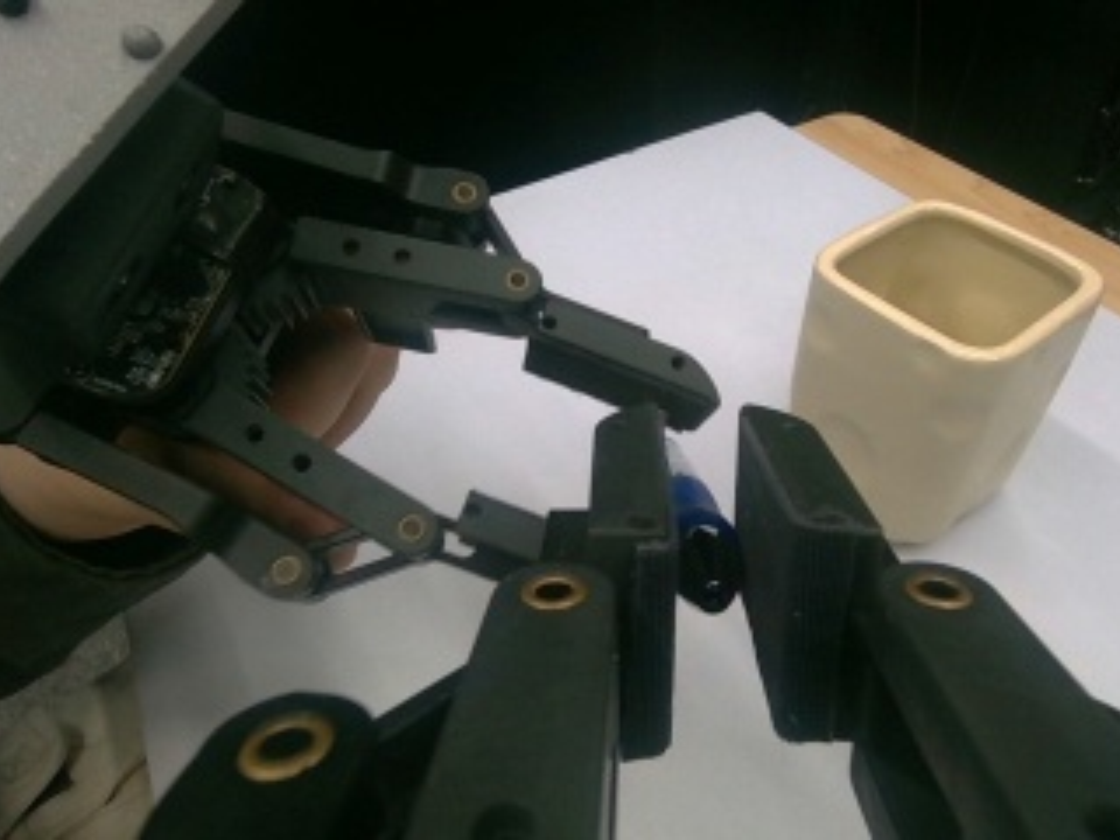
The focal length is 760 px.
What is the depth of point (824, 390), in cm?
29.4
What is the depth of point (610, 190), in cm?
52.4
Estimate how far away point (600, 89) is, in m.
1.174
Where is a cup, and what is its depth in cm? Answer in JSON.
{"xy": [897, 390], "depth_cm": 26.3}
